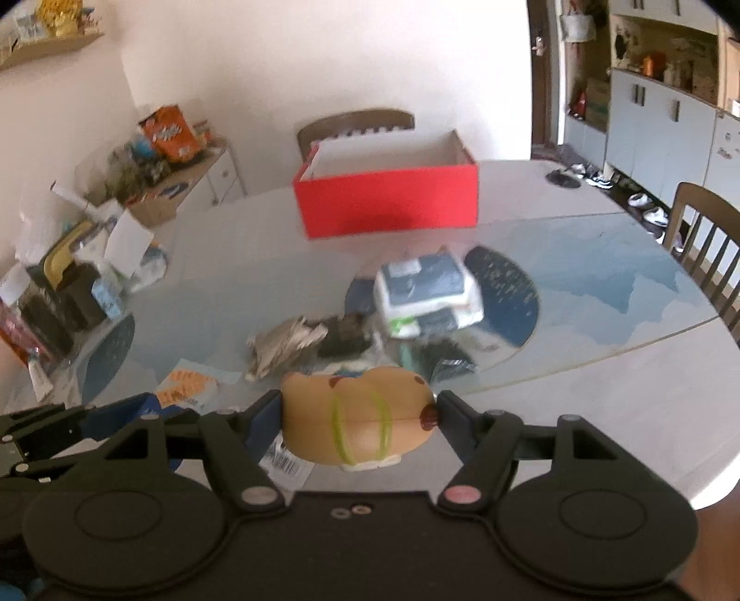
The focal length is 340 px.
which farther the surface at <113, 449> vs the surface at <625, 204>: the surface at <625, 204>
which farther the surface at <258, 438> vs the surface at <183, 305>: the surface at <183, 305>
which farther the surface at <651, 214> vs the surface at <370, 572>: the surface at <651, 214>
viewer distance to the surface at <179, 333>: 44.6 cm
